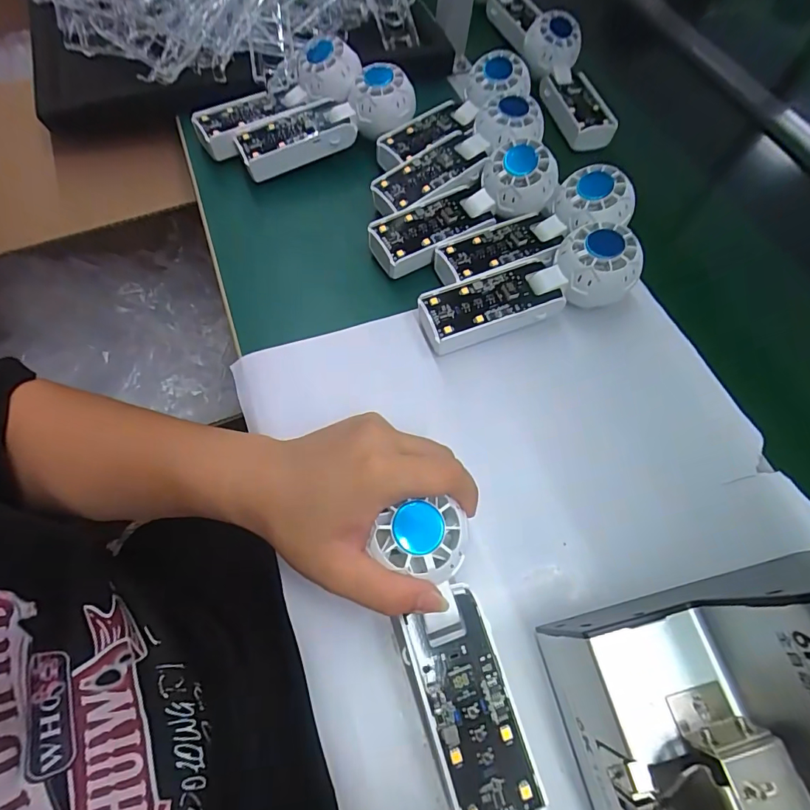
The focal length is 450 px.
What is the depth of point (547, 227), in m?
0.355
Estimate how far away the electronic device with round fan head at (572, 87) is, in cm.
50.3
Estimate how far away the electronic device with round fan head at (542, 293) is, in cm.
34.3
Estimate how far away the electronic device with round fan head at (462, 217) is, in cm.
37.6
